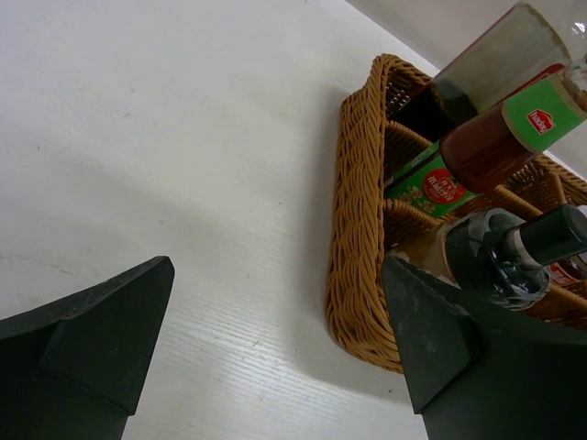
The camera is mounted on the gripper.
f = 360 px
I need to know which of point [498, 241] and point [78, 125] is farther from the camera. Point [78, 125].
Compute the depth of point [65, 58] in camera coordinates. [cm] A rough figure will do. 25 cm.
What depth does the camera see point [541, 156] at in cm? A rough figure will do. 43 cm.
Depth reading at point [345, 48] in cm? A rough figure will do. 44 cm.
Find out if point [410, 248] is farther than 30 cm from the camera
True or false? False.
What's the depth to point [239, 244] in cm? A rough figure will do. 25 cm.
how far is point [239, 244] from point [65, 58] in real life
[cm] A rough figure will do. 18 cm.
